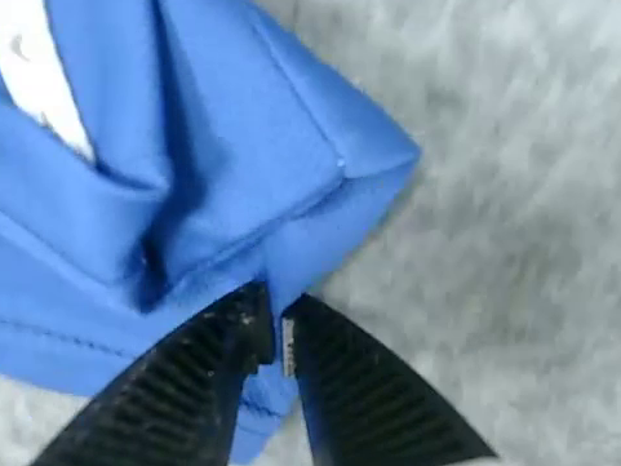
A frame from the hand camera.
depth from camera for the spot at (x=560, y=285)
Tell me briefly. 0.119 m, roughly.
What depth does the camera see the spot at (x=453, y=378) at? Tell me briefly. Its depth is about 0.134 m.
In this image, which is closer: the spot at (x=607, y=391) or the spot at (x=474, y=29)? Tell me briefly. Pretty sure it's the spot at (x=474, y=29).
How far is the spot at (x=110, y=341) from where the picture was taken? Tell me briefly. Somewhere near 0.132 m.
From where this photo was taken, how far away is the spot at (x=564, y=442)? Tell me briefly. Close to 0.141 m.
